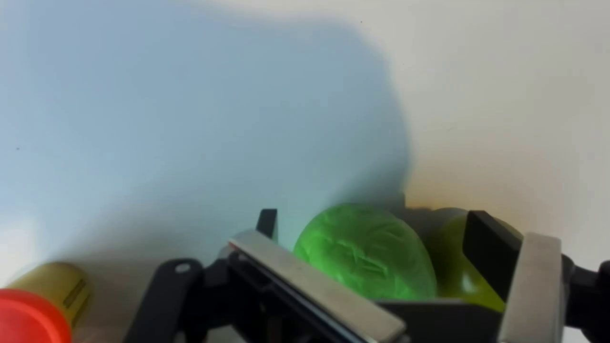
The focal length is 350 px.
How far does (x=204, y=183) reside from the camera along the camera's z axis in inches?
8.07

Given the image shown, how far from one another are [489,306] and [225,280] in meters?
0.153

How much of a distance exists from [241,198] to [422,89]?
0.134m

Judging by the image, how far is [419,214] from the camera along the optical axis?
24.0 centimetres

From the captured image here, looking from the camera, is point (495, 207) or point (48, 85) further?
point (495, 207)

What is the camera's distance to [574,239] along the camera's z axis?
10.58 inches

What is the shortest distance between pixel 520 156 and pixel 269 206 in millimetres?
180

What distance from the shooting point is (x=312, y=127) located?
21.4cm

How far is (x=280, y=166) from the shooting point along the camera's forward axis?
0.214m

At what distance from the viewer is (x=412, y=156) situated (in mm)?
232

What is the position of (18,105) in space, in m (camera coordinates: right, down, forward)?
(-0.146, -0.034, 0.178)

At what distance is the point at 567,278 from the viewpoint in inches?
4.08

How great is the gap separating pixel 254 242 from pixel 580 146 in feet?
0.852

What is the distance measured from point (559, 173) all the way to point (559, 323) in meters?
0.219

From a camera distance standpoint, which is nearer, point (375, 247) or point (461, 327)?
point (461, 327)

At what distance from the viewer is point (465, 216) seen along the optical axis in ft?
0.718

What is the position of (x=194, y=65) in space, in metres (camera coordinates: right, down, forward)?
(-0.062, -0.060, 0.194)

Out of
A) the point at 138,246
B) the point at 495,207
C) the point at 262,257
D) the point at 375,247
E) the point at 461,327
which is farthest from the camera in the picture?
the point at 495,207

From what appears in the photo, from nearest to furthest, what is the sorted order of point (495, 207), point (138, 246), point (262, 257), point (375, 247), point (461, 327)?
point (461, 327) → point (262, 257) → point (375, 247) → point (138, 246) → point (495, 207)

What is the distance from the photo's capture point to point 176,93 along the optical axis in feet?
0.636

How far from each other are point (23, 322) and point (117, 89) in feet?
0.379

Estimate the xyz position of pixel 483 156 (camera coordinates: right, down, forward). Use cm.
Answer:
(12.3, -1.1, 24.2)
